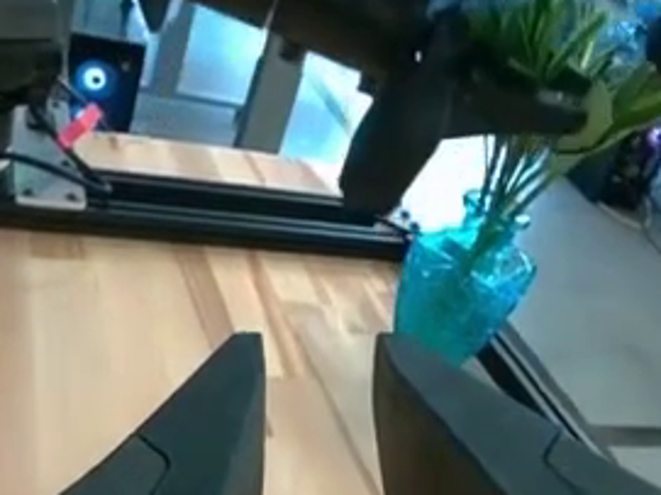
### Which is the more faraway one, the teal vase near <462, 284> or point <598, 240>?
point <598, 240>

### More than 60 centimeters between the camera and point <135, 388>? Answer yes or no.
no

### Can you tell if point <106, 269> is more than 33 centimeters away from the camera? Answer yes or no.
yes

### is point <437, 308> closer than 26 centimeters to the camera
Answer yes or no.
no

### Point <310, 3> is how far from the camera?
around 34.7 centimeters

### What's the straight distance from point <106, 269> over to the teal vase near <462, 284>?
around 24.3 centimeters

### How far away does point <464, 254> sit from the point where this was shot?
around 51.9 centimeters

### Let me know whether point <435, 76> is farther from the camera than 80 centimeters. Answer yes or no.
no

